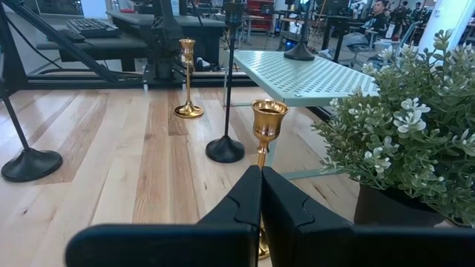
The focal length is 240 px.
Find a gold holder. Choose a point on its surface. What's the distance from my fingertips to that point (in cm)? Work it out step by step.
Where the fingertips would meet: pixel (261, 176), depth ≈ 10.9 cm
Gold holder: pixel (187, 111), depth ≈ 54.7 cm
Forward = object depth - fingertip depth = 54.7 - 10.9 = 43.8 cm
Right of the fingertips ≈ -12.6 cm
Down from the fingertips ≈ -7.2 cm
Total distance = √(forward² + right² + down²) = √(43.8² + (-12.6)² + (-7.2)²) = 46.1 cm
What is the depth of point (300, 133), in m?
0.512
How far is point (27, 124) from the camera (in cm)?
45.8
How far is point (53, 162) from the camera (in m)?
0.351
